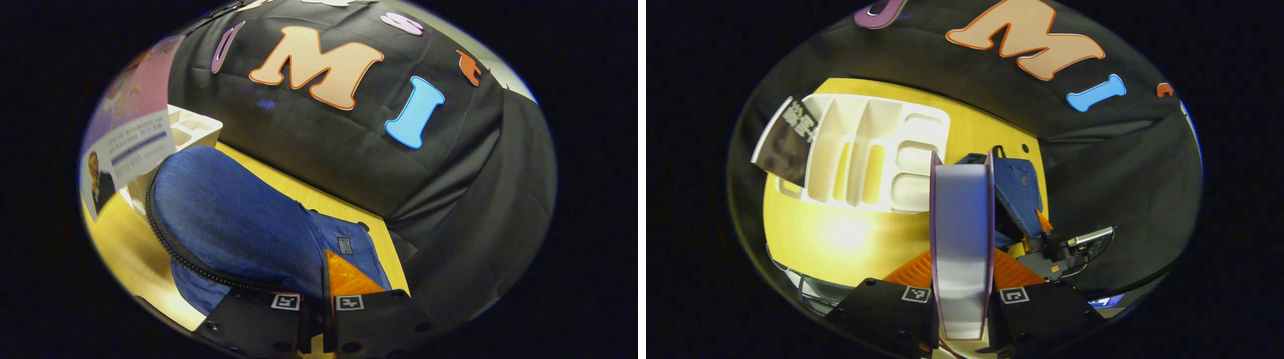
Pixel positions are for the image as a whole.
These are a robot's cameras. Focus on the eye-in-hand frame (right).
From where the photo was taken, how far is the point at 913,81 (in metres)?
0.406

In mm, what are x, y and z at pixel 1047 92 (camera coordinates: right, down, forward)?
(258, -331, 384)

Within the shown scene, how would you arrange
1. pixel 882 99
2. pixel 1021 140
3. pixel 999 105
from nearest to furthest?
pixel 882 99 → pixel 999 105 → pixel 1021 140

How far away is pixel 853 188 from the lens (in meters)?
0.282

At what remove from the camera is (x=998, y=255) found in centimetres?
11.2

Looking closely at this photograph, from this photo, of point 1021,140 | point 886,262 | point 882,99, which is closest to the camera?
point 882,99

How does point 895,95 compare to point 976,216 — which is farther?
point 895,95

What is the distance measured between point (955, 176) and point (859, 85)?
579mm

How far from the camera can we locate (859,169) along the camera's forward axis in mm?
331

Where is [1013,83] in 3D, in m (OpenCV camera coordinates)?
(0.147, -0.353, 0.389)

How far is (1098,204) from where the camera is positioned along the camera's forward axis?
0.605 meters

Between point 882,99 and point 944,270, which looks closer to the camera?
point 944,270

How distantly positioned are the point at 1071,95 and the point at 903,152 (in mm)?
545

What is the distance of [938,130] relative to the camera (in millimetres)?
316

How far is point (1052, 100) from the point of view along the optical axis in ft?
1.394

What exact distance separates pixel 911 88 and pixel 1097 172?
2.779ft

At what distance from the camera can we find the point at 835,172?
31.7 centimetres

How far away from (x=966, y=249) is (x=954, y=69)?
1.631ft

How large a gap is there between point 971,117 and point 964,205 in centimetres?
57.3

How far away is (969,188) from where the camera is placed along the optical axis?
9.1 cm

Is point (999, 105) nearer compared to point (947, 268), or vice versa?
point (947, 268)

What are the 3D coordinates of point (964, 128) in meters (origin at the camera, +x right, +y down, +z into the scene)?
(-0.009, -0.224, 0.544)

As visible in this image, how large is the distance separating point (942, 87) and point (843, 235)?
58.9 centimetres
